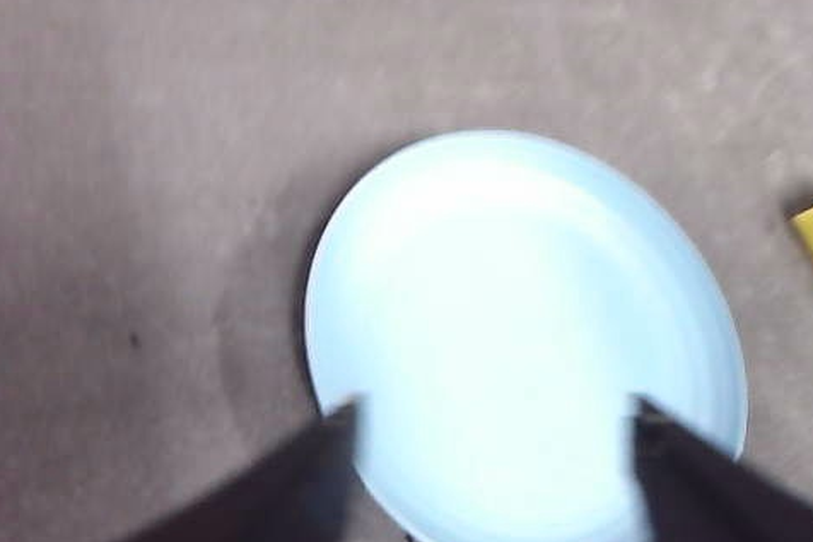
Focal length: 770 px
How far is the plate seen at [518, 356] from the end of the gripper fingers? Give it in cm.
Something like 20.5 cm.

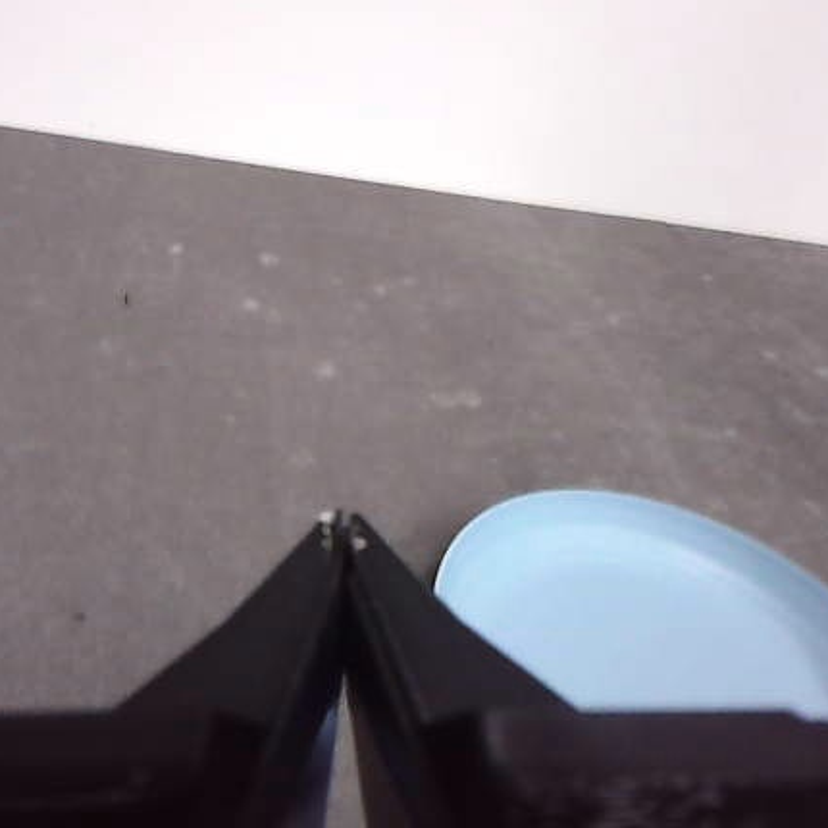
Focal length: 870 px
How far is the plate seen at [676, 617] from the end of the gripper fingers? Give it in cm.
Something like 29.8 cm.

